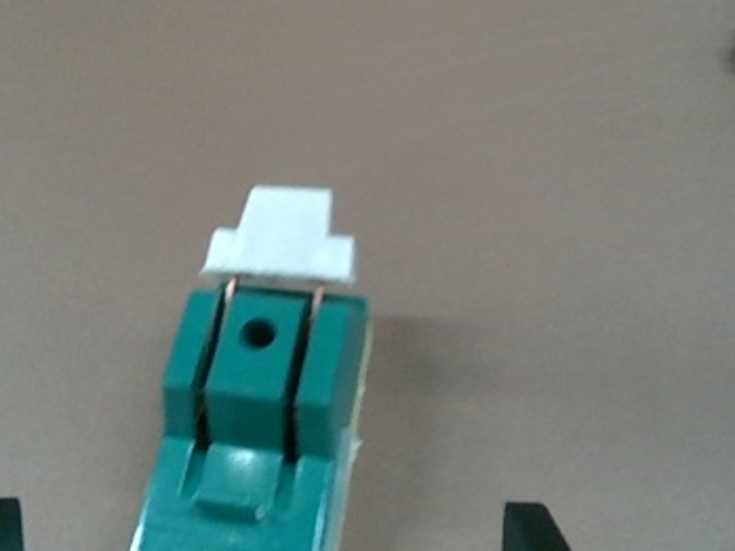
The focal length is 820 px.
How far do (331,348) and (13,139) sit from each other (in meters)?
0.183

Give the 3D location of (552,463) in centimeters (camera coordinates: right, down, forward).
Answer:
(4.9, 5.1, 22.5)

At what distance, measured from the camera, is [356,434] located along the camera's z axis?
0.224 m

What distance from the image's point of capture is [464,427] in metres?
0.232

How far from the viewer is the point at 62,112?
1.023 ft

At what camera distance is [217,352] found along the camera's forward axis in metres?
0.193

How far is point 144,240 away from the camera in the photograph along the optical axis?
274 mm

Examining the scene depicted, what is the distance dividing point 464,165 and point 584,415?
9.9cm

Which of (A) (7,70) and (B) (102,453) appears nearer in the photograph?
(B) (102,453)

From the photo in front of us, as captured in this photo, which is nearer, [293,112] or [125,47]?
[293,112]

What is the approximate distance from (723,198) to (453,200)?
88 mm

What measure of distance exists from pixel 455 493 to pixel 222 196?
0.425 ft

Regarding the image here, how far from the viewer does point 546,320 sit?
0.251 m

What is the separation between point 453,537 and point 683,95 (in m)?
0.186

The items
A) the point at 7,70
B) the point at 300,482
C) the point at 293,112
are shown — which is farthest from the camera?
the point at 7,70

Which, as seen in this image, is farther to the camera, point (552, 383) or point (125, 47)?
point (125, 47)

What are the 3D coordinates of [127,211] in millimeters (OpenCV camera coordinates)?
(-84, -23, 281)

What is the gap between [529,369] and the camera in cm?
24.2

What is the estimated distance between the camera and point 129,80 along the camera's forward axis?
321mm

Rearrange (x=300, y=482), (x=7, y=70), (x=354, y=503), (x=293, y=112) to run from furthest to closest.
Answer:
(x=7, y=70) → (x=293, y=112) → (x=354, y=503) → (x=300, y=482)

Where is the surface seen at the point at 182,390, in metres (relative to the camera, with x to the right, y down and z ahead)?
(-0.043, 0.027, 0.189)

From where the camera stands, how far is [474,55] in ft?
1.053

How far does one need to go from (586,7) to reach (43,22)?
0.762 ft
